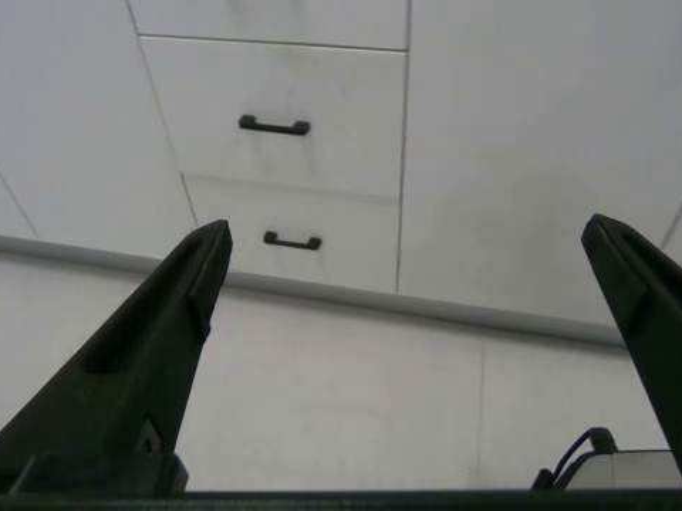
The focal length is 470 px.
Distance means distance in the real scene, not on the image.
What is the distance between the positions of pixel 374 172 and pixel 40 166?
1.998 ft

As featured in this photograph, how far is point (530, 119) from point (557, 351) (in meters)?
0.458

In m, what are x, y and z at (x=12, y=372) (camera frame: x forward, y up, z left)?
(0.881, -0.212, 0.590)

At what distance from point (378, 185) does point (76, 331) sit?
0.661 meters

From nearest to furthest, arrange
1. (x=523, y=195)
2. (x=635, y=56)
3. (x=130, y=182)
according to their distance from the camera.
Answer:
(x=635, y=56) < (x=523, y=195) < (x=130, y=182)

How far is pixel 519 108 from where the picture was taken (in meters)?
0.584

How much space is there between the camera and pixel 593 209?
2.111 feet

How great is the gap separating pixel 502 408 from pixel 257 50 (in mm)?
665

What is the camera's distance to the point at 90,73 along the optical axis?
2.357 ft

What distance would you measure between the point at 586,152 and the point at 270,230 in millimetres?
507

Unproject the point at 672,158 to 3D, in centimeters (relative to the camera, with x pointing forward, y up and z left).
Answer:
(58.2, 12.9, -44.0)

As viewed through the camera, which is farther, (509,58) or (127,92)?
(127,92)

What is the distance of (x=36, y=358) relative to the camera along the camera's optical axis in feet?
2.942

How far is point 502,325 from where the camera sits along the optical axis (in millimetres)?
882

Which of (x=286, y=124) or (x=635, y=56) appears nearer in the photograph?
(x=635, y=56)

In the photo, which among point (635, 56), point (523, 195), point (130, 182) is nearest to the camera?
point (635, 56)

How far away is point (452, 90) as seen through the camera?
588 millimetres

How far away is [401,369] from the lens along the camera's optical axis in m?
0.829

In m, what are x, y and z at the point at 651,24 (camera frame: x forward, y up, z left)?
(0.495, 0.259, -0.348)

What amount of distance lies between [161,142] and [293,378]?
0.450 meters

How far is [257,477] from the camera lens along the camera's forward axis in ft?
2.344

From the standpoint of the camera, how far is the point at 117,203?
2.886 feet

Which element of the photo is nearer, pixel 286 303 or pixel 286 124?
pixel 286 124
